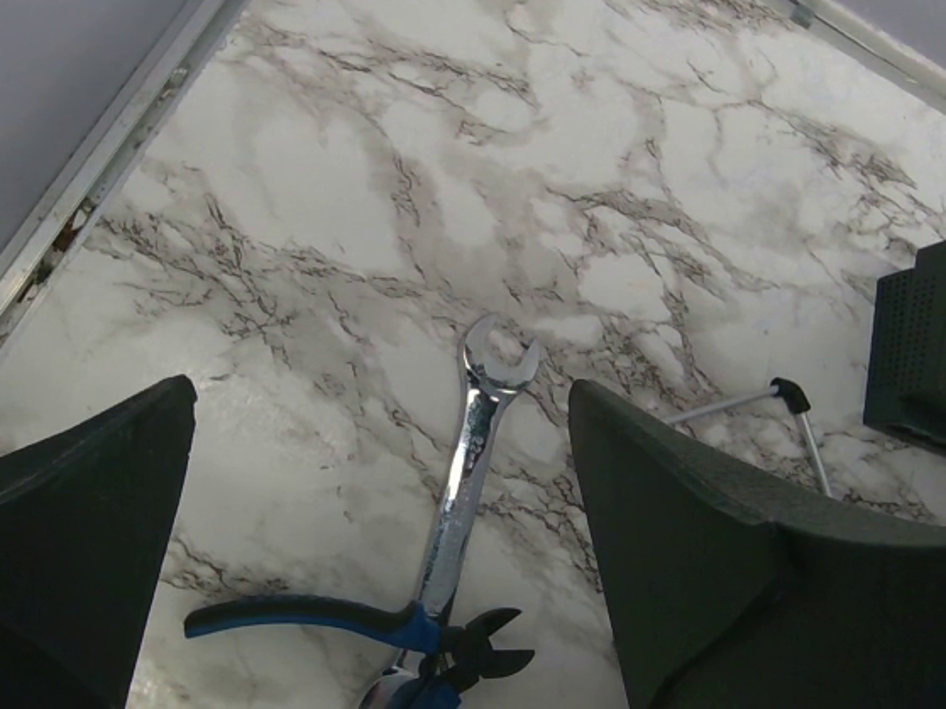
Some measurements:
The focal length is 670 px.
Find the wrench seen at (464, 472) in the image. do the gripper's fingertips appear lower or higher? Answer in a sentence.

In the image, the gripper's fingertips appear higher than the wrench seen at (464, 472).

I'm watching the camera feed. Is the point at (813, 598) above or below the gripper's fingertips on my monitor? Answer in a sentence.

The point at (813, 598) appears below the gripper's fingertips in the photo.

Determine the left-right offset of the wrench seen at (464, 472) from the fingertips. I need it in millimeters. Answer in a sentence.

The lateral move that lines the hand up with the wrench seen at (464, 472) is 34 mm to the right.

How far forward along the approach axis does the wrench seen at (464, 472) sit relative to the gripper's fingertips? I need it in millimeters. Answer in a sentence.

The fingertips would draw even with the wrench seen at (464, 472) after a forward move of 71 mm.

